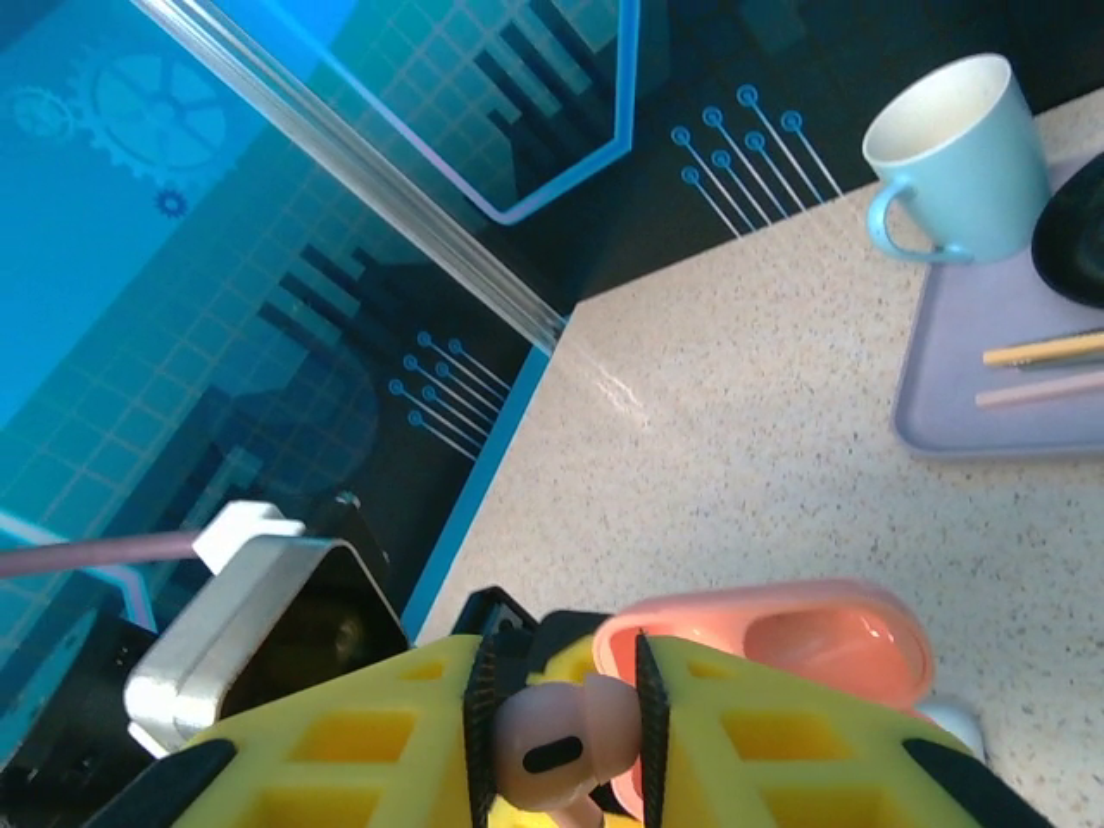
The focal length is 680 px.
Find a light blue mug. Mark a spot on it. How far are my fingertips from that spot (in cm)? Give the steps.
Where the fingertips would meet: pixel (564, 671), depth ≈ 9.3 cm
Light blue mug: pixel (953, 147), depth ≈ 36.9 cm
Ahead = object depth − fingertip depth = 36.9 − 9.3 = 27.6 cm
Right of the fingertips ≈ 21.9 cm
Down from the fingertips ≈ -18.6 cm
Total distance = √(ahead² + right² + down²) = √(27.6² + 21.9² + (-18.6)²) = 39.8 cm
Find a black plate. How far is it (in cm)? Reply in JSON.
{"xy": [1066, 242], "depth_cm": 38.1}
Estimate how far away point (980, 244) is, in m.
0.42
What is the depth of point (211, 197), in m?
0.70
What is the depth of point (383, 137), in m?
0.77
